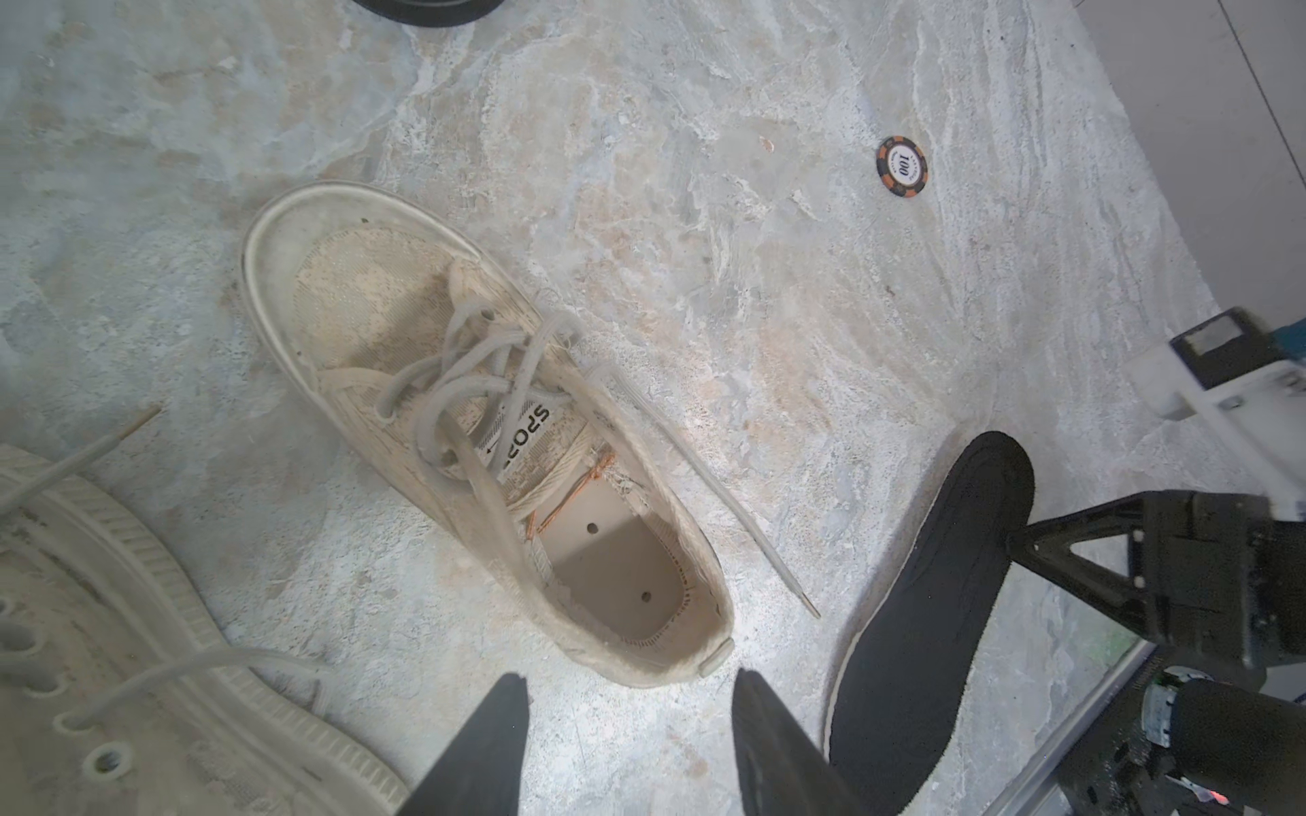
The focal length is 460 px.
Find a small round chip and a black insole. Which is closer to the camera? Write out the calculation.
Small round chip: at (900, 160), depth: about 30.7 cm
Black insole: at (909, 661), depth: about 26.3 cm
Comparison: 26.3 < 30.7
Closer to the camera: black insole
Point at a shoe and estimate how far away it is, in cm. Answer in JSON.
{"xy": [143, 721], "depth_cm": 13.4}
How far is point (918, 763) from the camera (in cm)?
25.9
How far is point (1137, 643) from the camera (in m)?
0.318
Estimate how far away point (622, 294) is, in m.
0.246
